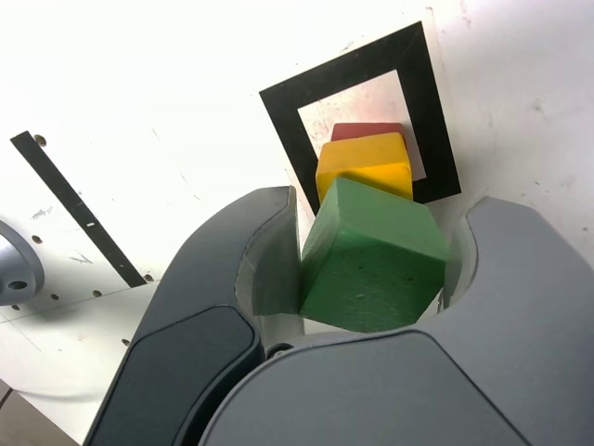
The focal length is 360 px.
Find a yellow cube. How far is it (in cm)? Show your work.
Pixel: (364, 165)
Edge pixels: (317, 169), (411, 165)
Span in the image = √((411 - 317)² + (169 - 165)²) = 94 px
Real span ≈ 3.9 cm
Depth = focal length · real span / span in the image = 360 · 3.9 / 94 = 14.9 cm
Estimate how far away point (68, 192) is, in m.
0.283
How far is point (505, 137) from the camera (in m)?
0.212
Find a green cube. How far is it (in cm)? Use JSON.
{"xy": [371, 255], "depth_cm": 11.0}
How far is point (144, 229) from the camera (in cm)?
29.0
